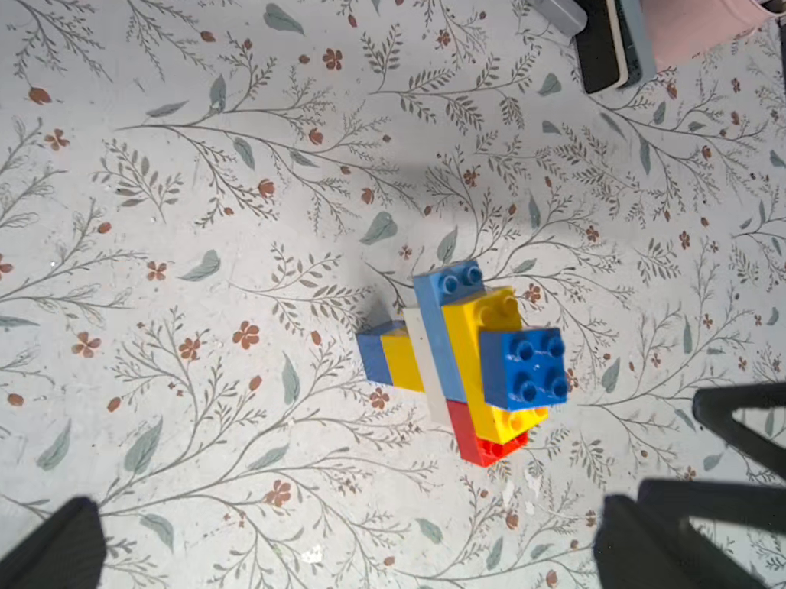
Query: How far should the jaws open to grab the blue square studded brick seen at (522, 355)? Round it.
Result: Probably around 4cm.
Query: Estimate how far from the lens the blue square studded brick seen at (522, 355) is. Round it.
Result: Around 22cm.
